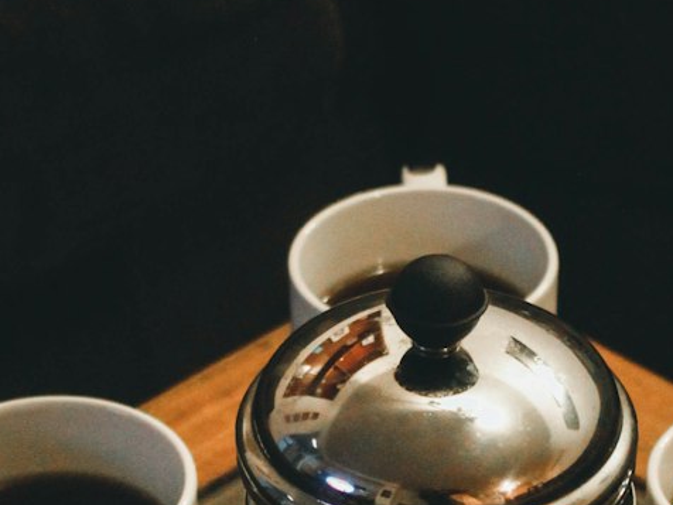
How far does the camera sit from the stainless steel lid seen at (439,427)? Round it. 0.87 m
